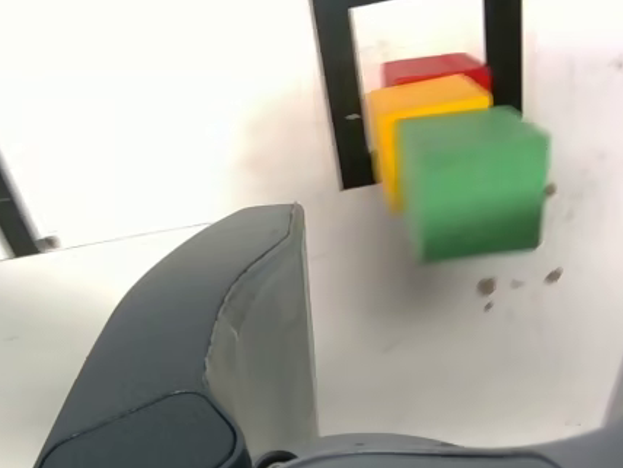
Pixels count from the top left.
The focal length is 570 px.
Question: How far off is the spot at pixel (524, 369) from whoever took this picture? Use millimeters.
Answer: 367mm

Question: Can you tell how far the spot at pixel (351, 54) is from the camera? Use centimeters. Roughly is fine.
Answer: 28cm

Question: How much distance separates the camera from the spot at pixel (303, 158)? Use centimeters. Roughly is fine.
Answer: 30cm

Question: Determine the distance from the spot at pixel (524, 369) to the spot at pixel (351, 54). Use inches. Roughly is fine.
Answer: 9in

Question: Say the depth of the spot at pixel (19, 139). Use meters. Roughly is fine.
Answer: 0.29m

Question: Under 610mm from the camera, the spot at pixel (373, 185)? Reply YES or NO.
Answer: YES

